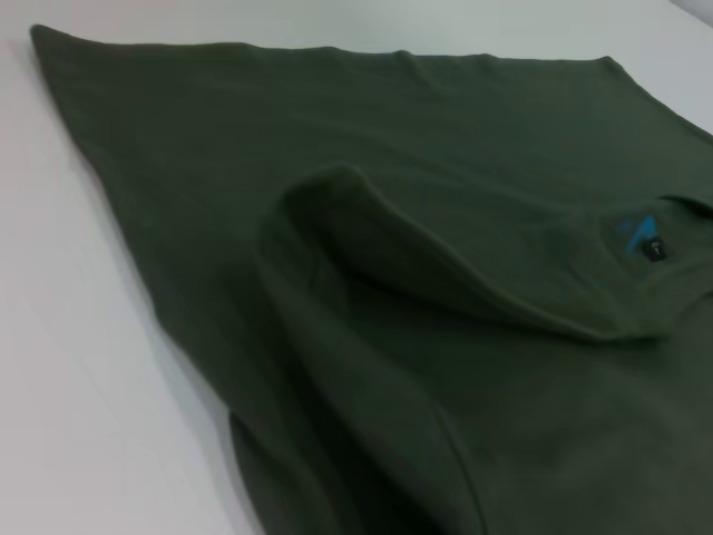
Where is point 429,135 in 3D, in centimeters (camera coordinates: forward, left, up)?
(45.5, -5.4, 9.2)

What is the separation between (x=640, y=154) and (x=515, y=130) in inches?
4.18

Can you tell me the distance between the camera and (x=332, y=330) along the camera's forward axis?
28.2 centimetres

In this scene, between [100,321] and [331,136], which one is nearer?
[100,321]

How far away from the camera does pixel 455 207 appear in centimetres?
39.7

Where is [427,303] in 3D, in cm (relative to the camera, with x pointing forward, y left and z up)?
(32.0, -3.7, -1.5)

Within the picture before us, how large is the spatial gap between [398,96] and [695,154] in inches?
10.12

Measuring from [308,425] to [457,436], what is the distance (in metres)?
0.058

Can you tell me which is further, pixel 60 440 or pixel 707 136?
pixel 707 136

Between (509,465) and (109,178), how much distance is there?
0.738 feet

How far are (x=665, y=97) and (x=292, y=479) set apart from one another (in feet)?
1.871

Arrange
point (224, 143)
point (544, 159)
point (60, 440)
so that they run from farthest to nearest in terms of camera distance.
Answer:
point (544, 159)
point (224, 143)
point (60, 440)

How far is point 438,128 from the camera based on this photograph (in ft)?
1.530

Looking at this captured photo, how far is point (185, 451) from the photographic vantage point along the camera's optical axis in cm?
23.1

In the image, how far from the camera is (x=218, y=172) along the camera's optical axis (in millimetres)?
358

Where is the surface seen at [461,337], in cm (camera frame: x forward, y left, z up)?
(31.1, -5.1, -3.0)

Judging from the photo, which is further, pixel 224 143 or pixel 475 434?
pixel 224 143

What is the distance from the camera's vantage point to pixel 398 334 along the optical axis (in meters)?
0.302

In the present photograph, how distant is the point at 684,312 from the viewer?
37.4cm

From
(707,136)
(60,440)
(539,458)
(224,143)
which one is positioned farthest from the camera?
(707,136)

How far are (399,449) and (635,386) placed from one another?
0.133 m

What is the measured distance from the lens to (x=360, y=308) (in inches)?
12.12

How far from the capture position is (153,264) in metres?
0.294
